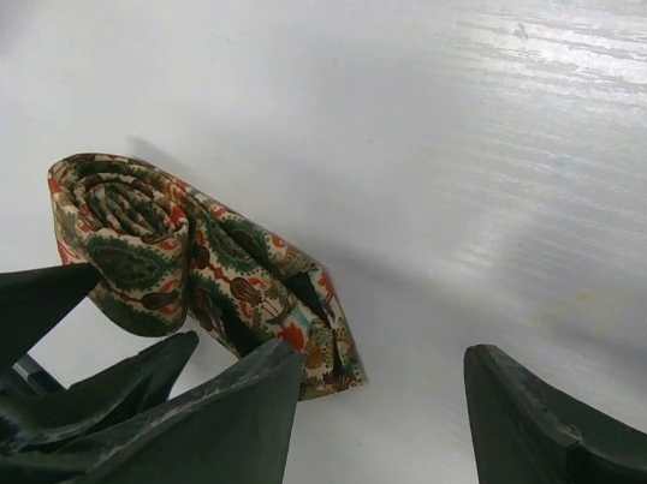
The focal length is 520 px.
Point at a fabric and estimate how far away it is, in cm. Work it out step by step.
Position in the image: (185, 258)
Opposite edges: (52, 196), (364, 378)
Span in pixels = √((364 - 52)² + (378 - 196)²) = 361 px
Physical span ≈ 17.9 cm
Distance from the camera = focal length × physical span / span in pixels = 520 × 17.9 / 361 = 25.8 cm
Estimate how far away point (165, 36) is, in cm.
26.1
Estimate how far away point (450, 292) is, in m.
0.199
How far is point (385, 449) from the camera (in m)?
0.239
